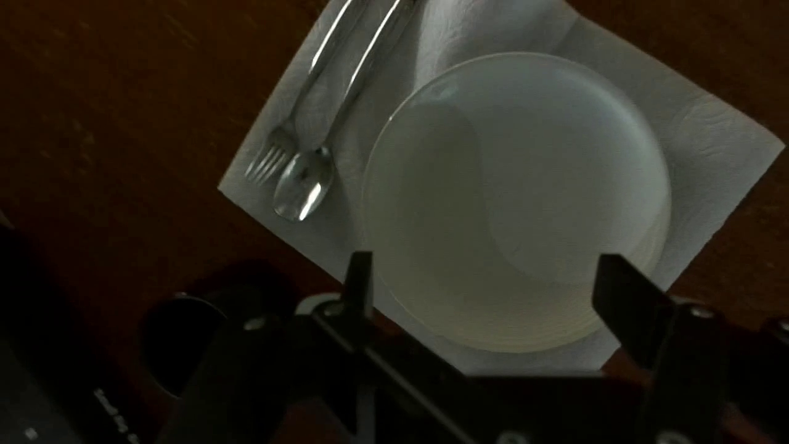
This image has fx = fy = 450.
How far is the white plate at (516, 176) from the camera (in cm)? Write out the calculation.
Real size ≈ 22.8 cm
Opposite edges: (410, 313), (617, 88)
Size in the image = √((617 - 410)² + (313 - 88)²) = 306 px
Depth = focal length · real size / size in the image = 450 · 22.8 / 306 = 33.5 cm
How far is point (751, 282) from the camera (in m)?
0.340
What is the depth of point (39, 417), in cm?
38.5
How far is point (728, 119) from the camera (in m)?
0.323
